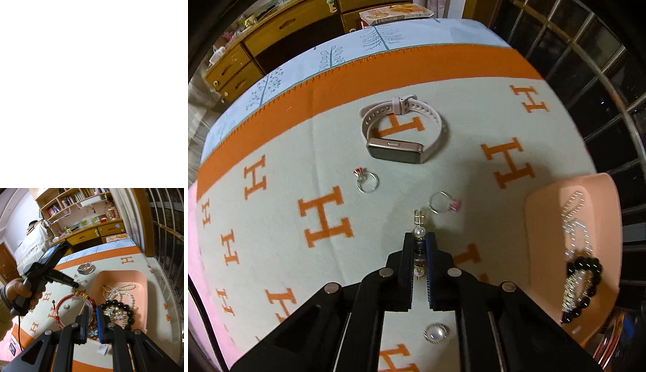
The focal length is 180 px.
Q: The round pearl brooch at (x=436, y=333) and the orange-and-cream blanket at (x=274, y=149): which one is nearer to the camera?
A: The round pearl brooch.
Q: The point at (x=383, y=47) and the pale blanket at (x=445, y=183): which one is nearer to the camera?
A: The pale blanket at (x=445, y=183).
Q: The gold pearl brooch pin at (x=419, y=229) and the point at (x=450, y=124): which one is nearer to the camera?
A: The gold pearl brooch pin at (x=419, y=229).
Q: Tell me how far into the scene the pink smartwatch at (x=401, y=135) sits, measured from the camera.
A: 14.9 cm.
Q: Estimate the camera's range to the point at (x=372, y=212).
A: 13.6 cm.
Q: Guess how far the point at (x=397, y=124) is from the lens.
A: 15.1 cm.
